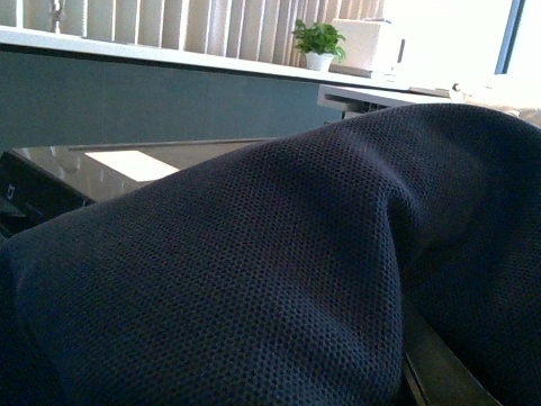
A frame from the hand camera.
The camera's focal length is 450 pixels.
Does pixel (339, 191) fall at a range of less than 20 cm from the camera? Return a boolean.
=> true
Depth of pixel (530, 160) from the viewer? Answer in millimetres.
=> 86 mm
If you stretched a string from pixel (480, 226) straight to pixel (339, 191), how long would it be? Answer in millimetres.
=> 35 mm
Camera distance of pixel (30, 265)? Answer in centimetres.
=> 8.1 cm
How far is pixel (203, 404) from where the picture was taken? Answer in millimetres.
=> 60 mm
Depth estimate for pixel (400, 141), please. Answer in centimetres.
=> 8.5 cm
